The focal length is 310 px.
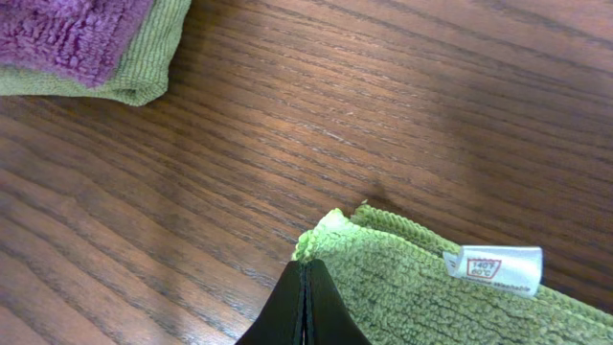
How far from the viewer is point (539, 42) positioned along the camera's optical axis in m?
0.135

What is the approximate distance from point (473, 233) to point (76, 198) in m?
0.168

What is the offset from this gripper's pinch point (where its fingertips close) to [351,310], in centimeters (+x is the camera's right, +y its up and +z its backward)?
(1.7, -1.4, -1.4)

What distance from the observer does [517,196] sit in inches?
4.66

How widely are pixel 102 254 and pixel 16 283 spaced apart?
39 millimetres

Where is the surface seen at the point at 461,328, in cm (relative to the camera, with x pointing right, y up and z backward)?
(5.3, -5.3, -10.3)

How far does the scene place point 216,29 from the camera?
156mm

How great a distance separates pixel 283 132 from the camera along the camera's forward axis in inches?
5.36

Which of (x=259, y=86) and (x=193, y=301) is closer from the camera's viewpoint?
(x=193, y=301)

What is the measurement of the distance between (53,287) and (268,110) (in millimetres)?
117

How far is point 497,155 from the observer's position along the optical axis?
0.406 ft

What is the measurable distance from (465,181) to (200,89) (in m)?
0.123

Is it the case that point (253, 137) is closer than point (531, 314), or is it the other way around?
point (531, 314)

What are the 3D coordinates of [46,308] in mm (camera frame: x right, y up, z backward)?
(-105, -56, -126)

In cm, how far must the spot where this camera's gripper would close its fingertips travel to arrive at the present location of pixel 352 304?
2.6

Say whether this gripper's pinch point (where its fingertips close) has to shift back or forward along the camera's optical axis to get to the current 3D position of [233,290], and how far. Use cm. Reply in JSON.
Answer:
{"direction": "forward", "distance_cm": 2.5}

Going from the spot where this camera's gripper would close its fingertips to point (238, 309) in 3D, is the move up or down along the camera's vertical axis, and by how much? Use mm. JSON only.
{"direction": "down", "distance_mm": 18}

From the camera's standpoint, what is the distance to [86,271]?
5.06 inches

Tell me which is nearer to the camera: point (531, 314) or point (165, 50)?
point (531, 314)

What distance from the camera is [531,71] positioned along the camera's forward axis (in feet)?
0.433

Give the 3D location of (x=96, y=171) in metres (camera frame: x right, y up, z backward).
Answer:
(-0.095, 0.000, -0.141)

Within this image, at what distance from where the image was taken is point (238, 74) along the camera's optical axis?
14.7 centimetres

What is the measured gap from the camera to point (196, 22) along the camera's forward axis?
158 millimetres

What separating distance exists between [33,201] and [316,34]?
153mm

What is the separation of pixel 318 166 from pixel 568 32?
0.125 metres
